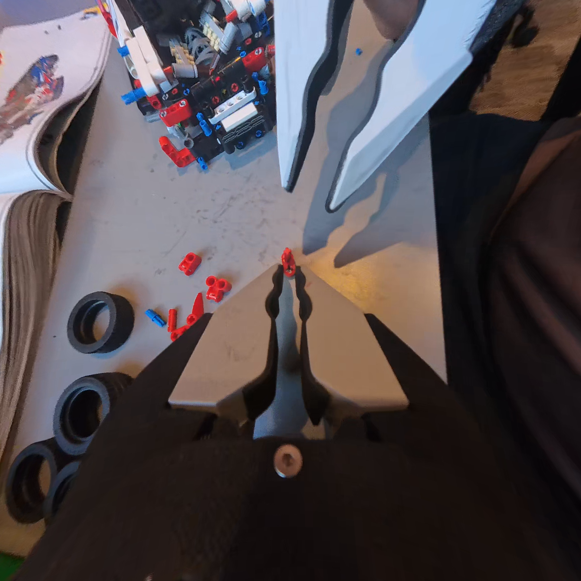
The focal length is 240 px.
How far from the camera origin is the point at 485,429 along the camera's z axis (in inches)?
7.68

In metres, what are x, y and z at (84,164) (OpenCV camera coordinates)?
(-0.192, -0.118, 0.228)

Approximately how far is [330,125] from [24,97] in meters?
0.34

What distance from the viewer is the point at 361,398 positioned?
6.5 cm

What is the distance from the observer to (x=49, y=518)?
130 millimetres

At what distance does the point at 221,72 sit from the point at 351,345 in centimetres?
19.5

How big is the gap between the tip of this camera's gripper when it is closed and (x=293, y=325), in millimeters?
36

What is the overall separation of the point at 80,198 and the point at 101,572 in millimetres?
271

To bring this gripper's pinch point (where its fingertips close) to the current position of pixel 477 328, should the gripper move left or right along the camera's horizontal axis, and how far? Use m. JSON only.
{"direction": "right", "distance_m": 0.155}

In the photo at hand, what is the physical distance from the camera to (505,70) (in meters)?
0.88

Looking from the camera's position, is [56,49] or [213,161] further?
[56,49]

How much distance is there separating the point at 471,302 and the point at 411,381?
0.18 meters

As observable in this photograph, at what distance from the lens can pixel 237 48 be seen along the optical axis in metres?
0.17

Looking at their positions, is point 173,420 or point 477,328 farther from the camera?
point 477,328

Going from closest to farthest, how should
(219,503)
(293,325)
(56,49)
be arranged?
(219,503), (293,325), (56,49)

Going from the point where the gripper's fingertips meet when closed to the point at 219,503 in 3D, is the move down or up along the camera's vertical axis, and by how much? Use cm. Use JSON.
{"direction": "down", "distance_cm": 5.4}

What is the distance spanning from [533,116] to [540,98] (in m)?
0.08

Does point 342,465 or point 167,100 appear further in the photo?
point 167,100

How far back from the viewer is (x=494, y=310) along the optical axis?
0.18 metres

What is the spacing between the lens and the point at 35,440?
17.0cm

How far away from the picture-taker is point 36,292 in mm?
191

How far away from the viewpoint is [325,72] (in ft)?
0.31

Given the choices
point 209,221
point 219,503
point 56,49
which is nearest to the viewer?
point 219,503

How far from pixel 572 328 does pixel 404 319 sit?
91 millimetres

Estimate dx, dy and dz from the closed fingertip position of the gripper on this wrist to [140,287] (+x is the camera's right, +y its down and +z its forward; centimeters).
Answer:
(-11.1, 1.3, 2.8)

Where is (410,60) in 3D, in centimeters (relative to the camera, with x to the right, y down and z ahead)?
(3.9, -7.5, 8.0)

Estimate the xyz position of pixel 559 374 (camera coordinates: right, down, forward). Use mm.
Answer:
(154, 48, 140)
